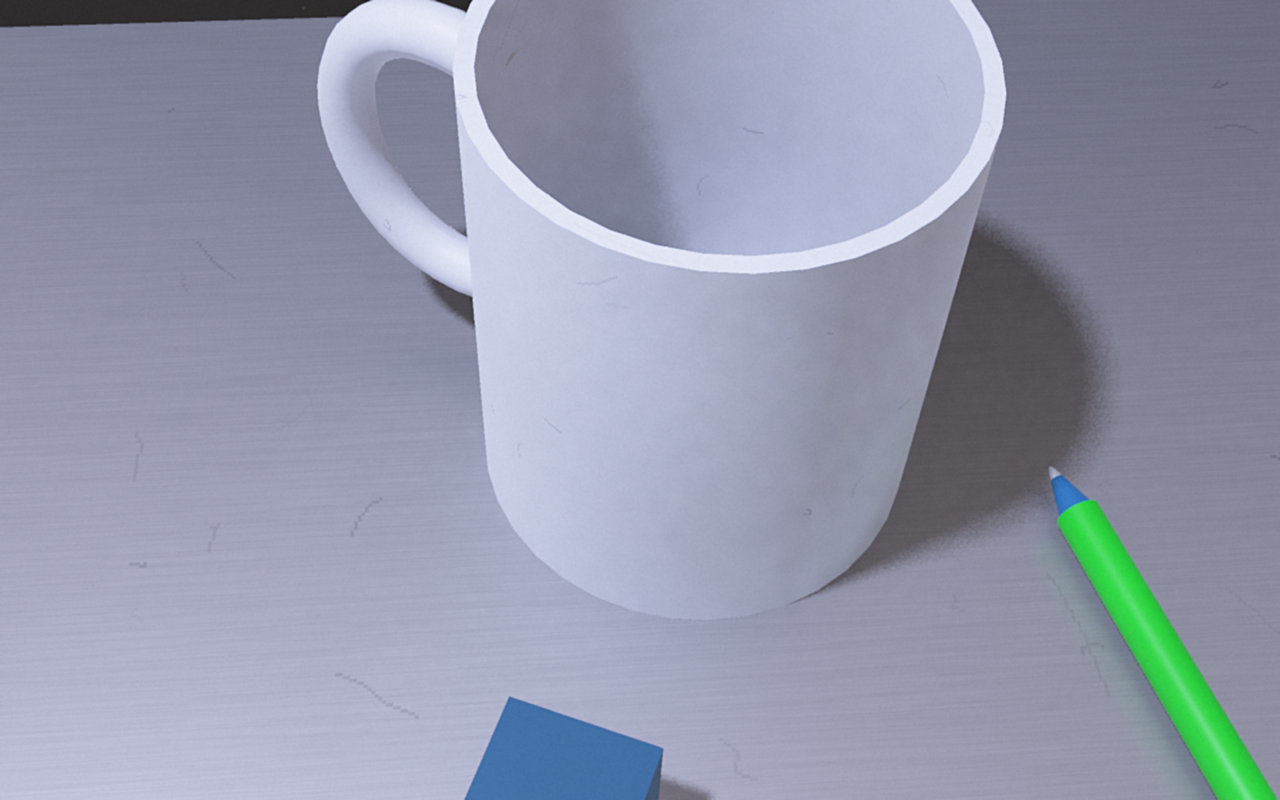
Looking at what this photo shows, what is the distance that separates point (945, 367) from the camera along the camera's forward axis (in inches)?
12.74

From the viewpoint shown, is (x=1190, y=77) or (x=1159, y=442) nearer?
(x=1159, y=442)

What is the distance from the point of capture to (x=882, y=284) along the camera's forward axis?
0.223m

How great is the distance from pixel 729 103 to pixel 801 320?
8.2 cm

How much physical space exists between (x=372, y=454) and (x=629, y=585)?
0.059 metres

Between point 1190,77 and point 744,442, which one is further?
point 1190,77

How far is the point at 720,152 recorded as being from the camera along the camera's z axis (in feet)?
0.990

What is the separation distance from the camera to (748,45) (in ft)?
0.919

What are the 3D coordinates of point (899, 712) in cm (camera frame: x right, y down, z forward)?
(4.5, 5.4, 27.9)

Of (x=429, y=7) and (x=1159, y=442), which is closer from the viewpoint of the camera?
(x=429, y=7)

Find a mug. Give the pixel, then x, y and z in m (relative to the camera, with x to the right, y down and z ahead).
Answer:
[671,359], at (0.004, -0.006, 0.228)

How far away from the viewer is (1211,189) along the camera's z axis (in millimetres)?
355

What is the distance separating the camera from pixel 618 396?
0.239 metres

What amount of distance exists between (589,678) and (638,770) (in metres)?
0.038

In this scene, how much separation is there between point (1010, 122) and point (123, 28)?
0.205 meters

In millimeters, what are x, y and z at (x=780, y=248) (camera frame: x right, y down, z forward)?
(28, -30, 318)

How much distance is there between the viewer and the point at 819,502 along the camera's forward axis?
265 mm

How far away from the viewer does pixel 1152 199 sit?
35.2 cm
